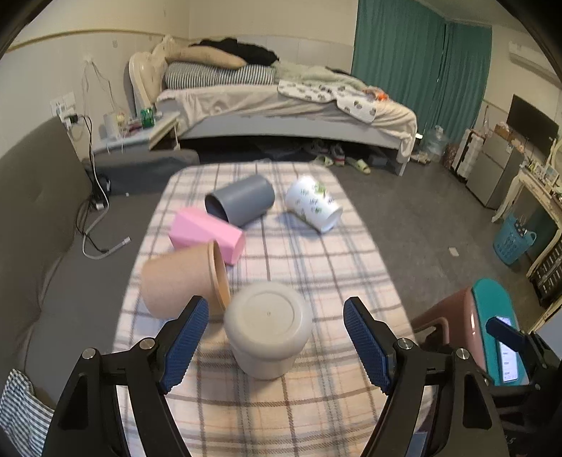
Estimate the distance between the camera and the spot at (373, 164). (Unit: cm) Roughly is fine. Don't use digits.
One hundred eighty centimetres

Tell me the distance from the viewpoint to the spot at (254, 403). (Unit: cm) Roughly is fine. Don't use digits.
Eighteen centimetres

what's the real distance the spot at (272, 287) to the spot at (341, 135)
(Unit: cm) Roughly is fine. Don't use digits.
One hundred fifty-six centimetres

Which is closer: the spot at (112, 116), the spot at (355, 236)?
The spot at (355, 236)

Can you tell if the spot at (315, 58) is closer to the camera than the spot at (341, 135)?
No

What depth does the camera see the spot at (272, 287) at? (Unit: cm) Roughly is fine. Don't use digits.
Seventeen centimetres

